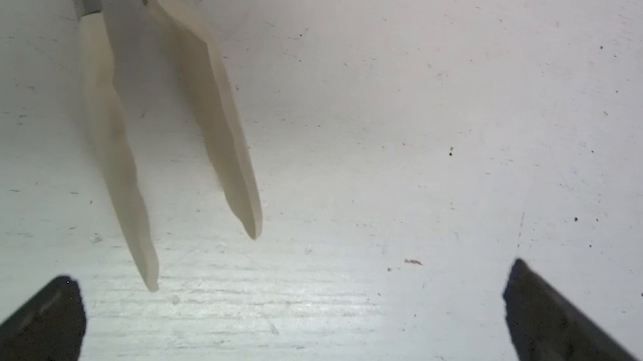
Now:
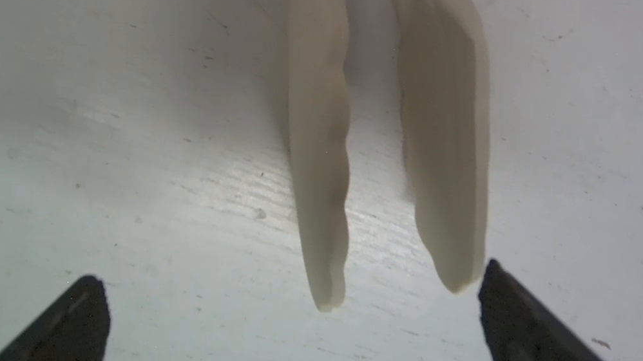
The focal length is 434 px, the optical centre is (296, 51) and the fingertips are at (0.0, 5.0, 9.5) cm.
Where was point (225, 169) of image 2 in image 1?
[56, 207]
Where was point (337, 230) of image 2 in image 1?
[136, 208]
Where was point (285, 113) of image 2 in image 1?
[91, 139]
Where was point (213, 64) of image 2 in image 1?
[27, 120]
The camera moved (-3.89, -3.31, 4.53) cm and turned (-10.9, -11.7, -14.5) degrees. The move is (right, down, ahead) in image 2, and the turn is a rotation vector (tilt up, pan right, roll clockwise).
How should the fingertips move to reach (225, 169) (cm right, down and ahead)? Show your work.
In image 1: (56, 207)
Lens distortion: small
Corrected for the turn = (56, 207) rotated by (10.9, 11.7, 14.5) degrees = (150, 64)
Parallax in y = 64 - 169 = -105 px
Pixels from centre = 64 - 51 = 13 px
Depth = (focal length * move down - pixels from centre * move ahead) / parallax = (434 * (-3.31) - 13 * 4.53) / (-105) = (-1436.54 - 58.89) / (-105) = -1495.43 / (-105) = 14.2 cm
Right of the camera ≈ -2.3 cm
Down from the camera ≈ 3.6 cm
Offset = (right, down, depth) - fingertips = (-2.3, 3.6, 14.2) - (0.0, 5.0, 9.5) = (-2.3, -1.4, 4.7) cm
Between the fingers? no
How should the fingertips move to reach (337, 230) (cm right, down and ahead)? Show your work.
In image 1: (136, 208)
Lens distortion: small
Corrected for the turn = (136, 208) rotated by (10.9, 11.7, 14.5) degrees = (214, 85)
Parallax in y = 85 - 230 = -145 px
Pixels from centre = 85 - 51 = 34 px
Depth = (focal length * move down - pixels from centre * move ahead) / parallax = (434 * (-3.31) - 34 * 4.53) / (-145) = (-1436.54 - 154.02) / (-145) = -1590.56 / (-145) = 11.0 cm
Right of the camera ≈ 1.0 cm
Down from the camera ≈ 4.2 cm
Offset = (right, down, depth) - fingertips = (1.0, 4.2, 11.0) - (0.0, 5.0, 9.5) = (1.0, -0.8, 1.5) cm
Between the fingers? no
